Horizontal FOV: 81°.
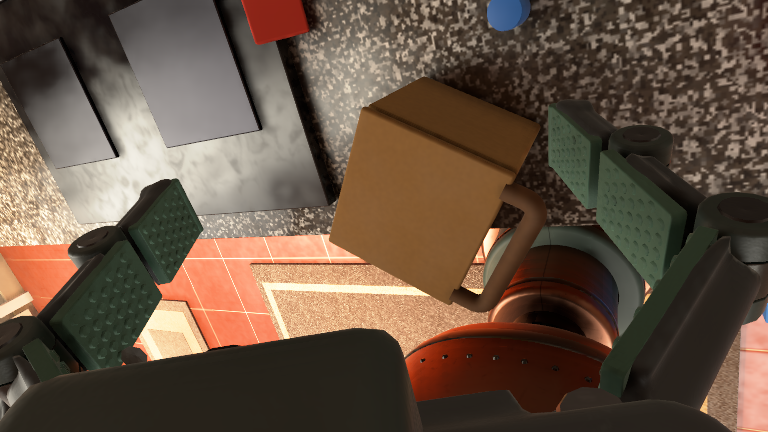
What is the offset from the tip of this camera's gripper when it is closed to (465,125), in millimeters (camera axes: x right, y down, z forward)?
(76, -59, 209)

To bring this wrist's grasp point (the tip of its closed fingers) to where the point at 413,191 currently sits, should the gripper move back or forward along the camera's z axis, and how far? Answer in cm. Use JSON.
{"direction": "forward", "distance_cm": 19.5}

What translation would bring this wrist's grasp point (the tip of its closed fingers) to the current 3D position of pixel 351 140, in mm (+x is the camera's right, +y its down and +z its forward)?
(-31, -73, 366)

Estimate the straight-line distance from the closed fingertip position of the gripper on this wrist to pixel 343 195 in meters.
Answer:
0.228

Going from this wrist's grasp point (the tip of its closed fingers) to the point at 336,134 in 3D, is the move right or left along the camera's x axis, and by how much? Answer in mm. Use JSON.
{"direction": "left", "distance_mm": 50}

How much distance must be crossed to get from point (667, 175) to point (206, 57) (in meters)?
0.544

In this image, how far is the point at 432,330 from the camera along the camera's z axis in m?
1.863

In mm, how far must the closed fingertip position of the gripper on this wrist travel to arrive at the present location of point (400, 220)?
215

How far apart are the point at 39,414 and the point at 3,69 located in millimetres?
938

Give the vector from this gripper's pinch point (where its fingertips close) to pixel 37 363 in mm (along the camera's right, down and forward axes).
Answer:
(-67, 49, -74)

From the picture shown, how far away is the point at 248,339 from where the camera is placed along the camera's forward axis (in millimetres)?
2500

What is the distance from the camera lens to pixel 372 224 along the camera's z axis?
39.8 cm

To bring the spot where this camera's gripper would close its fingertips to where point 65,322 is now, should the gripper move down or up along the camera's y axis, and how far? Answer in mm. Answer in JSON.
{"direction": "down", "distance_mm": 43}

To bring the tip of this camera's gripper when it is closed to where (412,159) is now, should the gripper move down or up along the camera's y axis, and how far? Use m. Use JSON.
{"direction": "up", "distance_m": 0.027}

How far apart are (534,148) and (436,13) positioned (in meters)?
0.163

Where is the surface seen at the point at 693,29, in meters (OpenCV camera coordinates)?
(0.246, -0.148, 0.358)

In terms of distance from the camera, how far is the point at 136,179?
714mm

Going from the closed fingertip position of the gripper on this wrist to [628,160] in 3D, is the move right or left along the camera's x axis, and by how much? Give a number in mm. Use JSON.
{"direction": "right", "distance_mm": 71}

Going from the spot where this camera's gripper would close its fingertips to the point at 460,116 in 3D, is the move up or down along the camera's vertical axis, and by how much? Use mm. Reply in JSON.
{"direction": "up", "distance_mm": 70}

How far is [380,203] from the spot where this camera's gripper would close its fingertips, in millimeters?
214
